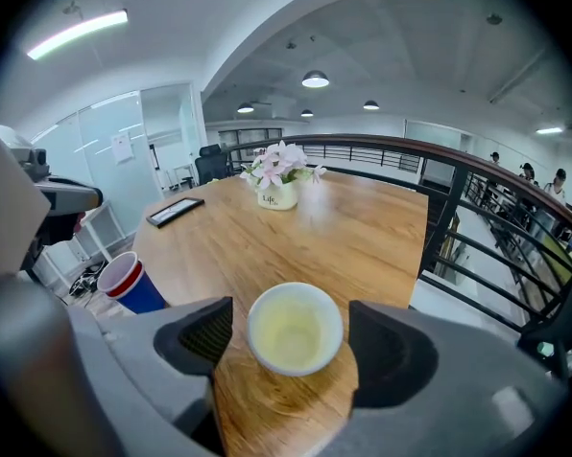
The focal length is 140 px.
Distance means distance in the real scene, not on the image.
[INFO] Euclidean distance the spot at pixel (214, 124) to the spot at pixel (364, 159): 5731 mm.
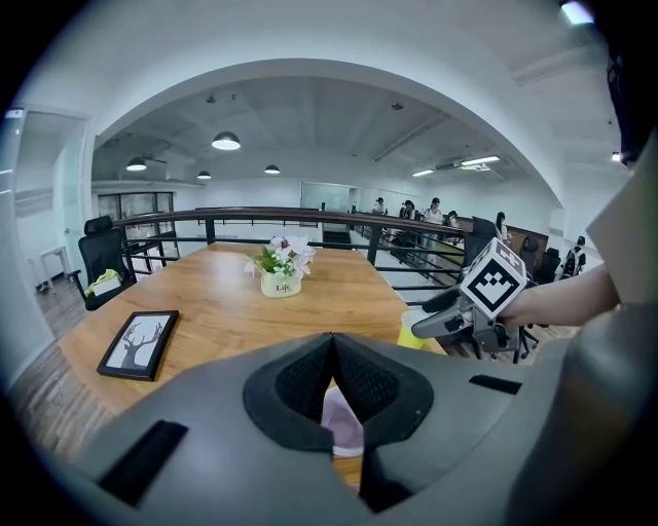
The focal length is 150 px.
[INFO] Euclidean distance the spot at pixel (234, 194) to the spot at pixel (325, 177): 3625 mm.
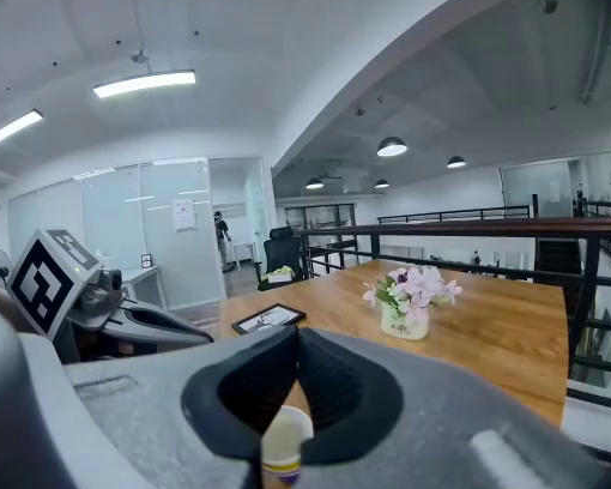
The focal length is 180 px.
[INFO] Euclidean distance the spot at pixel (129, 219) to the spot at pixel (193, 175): 1256 mm.
